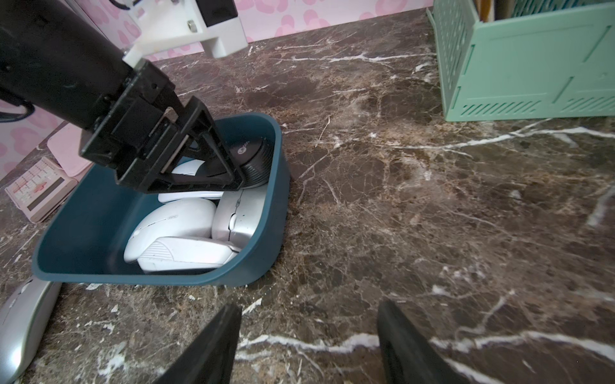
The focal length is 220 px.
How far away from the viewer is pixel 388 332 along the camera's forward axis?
83 mm

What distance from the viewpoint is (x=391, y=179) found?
0.727 feet

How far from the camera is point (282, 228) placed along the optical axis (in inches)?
7.86

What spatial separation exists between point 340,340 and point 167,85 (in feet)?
0.683

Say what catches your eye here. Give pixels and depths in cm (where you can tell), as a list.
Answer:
- silver mouse (20,319)
- black mouse (252,149): 21.1 cm
- dark blue storage box (160,279): 15.2 cm

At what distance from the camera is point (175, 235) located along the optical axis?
213 millimetres

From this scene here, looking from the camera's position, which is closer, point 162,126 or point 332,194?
point 162,126

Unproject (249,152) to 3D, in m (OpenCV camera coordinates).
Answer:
(-0.055, -0.036, 0.210)

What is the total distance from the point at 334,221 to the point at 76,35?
0.213 meters

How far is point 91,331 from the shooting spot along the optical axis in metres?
0.220

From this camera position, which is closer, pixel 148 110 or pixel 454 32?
pixel 148 110

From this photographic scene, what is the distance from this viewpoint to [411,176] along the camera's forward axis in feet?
0.714

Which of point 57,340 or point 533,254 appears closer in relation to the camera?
point 533,254

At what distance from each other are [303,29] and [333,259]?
1.637ft

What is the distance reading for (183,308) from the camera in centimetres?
20.8

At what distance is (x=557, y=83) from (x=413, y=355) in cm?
25.9

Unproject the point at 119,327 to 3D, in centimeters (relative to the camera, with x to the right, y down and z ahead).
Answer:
(-18.6, 12.6, 21.5)

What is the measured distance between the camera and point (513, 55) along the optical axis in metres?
0.177
